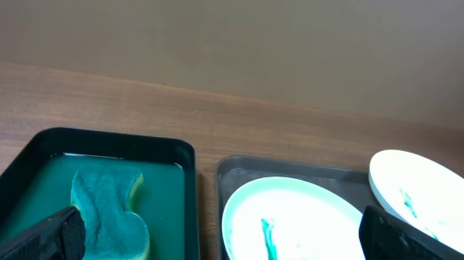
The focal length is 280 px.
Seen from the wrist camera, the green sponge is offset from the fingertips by 11.9 cm left.
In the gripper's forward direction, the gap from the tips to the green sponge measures 15.4 cm.
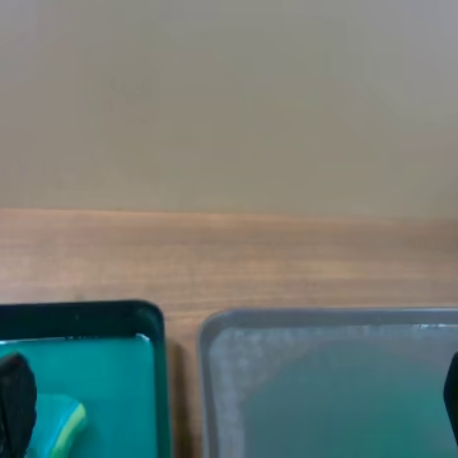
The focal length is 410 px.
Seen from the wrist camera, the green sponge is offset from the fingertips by 11.8 cm left.
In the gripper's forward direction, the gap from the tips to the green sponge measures 11.4 cm.
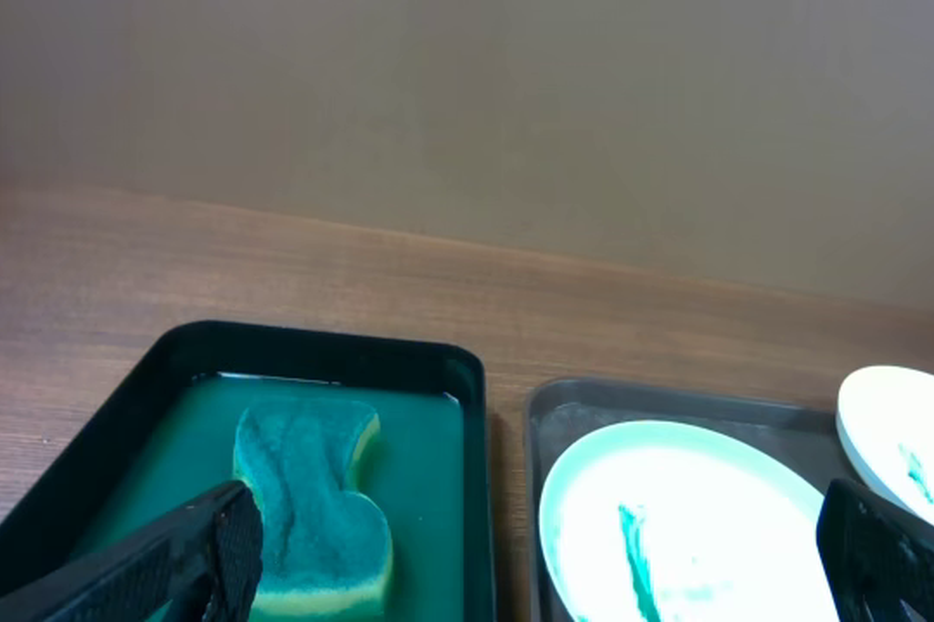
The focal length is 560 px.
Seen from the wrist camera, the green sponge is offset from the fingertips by 11.9 cm left.
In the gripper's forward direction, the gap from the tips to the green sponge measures 15.4 cm.
